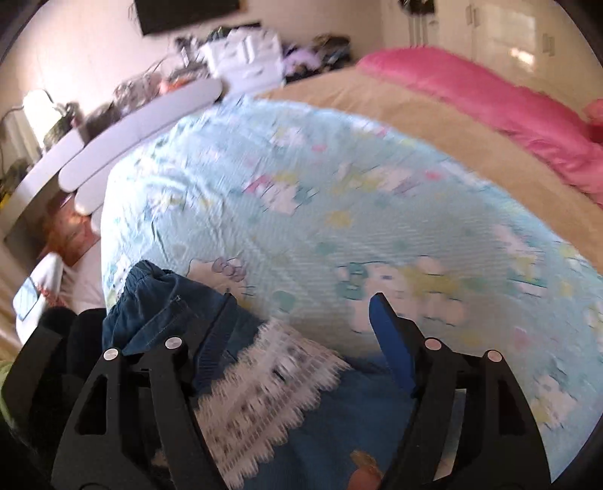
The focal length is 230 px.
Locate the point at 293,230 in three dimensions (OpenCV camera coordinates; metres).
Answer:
(-0.010, -0.012, 0.284)

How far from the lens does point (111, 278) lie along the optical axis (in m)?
0.283

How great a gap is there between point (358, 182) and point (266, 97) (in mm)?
641

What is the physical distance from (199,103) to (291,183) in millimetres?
1286

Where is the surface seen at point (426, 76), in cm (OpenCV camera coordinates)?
(48.6, -63.7, 63.5)

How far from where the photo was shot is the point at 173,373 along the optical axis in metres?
0.056

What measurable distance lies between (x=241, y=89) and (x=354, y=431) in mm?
1741

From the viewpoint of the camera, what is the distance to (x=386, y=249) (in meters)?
0.245

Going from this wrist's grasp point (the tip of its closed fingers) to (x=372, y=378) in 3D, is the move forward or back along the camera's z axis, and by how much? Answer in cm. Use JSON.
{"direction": "forward", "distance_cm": 2.1}

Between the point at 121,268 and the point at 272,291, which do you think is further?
the point at 121,268

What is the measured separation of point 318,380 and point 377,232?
17.9 centimetres

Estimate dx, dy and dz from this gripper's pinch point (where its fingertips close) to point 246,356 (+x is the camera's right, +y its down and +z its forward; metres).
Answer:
(-0.046, 0.057, 0.037)

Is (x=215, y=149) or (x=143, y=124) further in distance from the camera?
(x=143, y=124)

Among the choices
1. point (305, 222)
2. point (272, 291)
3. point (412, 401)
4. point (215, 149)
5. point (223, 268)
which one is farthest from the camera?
point (215, 149)

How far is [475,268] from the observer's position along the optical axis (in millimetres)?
205

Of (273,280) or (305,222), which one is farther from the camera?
(305,222)

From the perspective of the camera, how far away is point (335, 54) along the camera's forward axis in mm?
1665

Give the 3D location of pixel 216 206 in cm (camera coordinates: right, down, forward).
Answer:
(-13.1, -5.2, 33.8)

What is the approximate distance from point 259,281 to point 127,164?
66.7 centimetres

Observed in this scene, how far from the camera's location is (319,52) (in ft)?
5.396

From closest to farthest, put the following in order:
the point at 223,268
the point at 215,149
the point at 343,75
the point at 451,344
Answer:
1. the point at 451,344
2. the point at 223,268
3. the point at 215,149
4. the point at 343,75

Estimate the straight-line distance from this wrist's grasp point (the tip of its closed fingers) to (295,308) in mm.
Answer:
93

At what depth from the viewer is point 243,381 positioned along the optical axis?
5.96 inches

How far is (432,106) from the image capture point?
55.8 centimetres

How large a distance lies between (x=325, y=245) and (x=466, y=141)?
0.441 meters

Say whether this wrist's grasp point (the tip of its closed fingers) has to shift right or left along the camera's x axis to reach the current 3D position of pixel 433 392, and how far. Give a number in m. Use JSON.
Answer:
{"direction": "right", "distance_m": 0.037}

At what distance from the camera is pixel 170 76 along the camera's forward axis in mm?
1068
